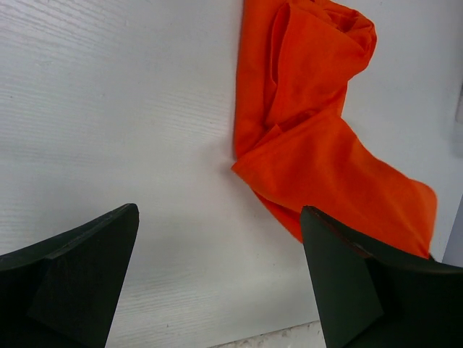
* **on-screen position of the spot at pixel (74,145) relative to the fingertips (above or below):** Above.
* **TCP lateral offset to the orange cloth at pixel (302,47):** Right by 3.1 in.
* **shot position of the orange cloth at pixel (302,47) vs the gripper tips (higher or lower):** Higher.
